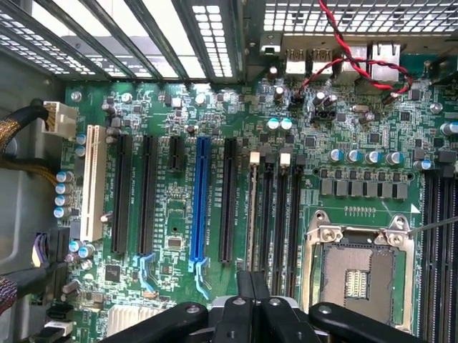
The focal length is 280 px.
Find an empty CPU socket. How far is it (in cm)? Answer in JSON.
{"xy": [358, 275], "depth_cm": 20.1}
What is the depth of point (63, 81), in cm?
22.3
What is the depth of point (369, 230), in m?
0.196
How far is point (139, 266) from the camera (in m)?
0.202
